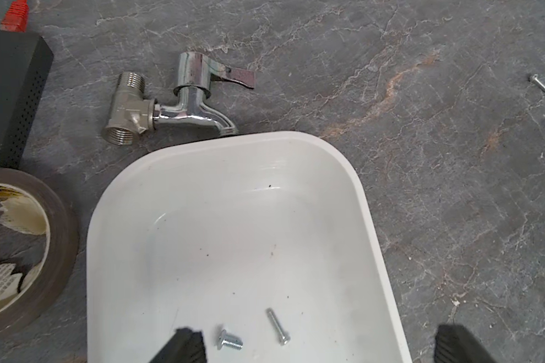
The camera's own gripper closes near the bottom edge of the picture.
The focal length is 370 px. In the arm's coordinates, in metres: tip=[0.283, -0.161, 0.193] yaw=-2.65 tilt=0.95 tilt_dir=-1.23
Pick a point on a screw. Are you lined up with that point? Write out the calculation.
Screw: at (282, 336)
Going straight down, the gripper lands at: (261, 345)
Gap right in the image ≈ 0.013 m
Gap up in the image ≈ 0.005 m
Image right, in the arm's axes = (cos(yaw), sin(yaw)) = (cos(-2.65), sin(-2.65)) = (-0.882, -0.472)
Image up, in the arm's axes = (-sin(yaw), cos(yaw)) = (0.472, -0.882)
Move = gap right × image right + gap up × image up = 0.013 × (-0.882, -0.472) + 0.005 × (0.472, -0.882) = (-0.009, -0.011) m
Target = tip + move = (0.283, -0.161) + (-0.009, -0.011) = (0.274, -0.172) m
Distance to move = √((-0.009)² + (-0.011)²) = 0.014 m
Lined up (within 0.02 m)? 0.014 < 0.02, so yes
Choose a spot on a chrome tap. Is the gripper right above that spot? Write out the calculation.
Chrome tap: at (135, 116)
Going straight down, the gripper lands at: (261, 345)
Gap right in the image ≈ -0.104 m
Gap up in the image ≈ 0.143 m
Image right, in the arm's axes = (cos(yaw), sin(yaw)) = (cos(-2.65), sin(-2.65)) = (-0.882, -0.472)
Image up, in the arm's axes = (-sin(yaw), cos(yaw)) = (0.472, -0.882)
Move = gap right × image right + gap up × image up = -0.104 × (-0.882, -0.472) + 0.143 × (0.472, -0.882) = (0.159, -0.077) m
Target = tip + move = (0.283, -0.161) + (0.159, -0.077) = (0.442, -0.238) m
Distance to move = √(0.159² + (-0.077)²) = 0.177 m
Lined up (within 0.02 m)? 0.177 ≥ 0.02, so no
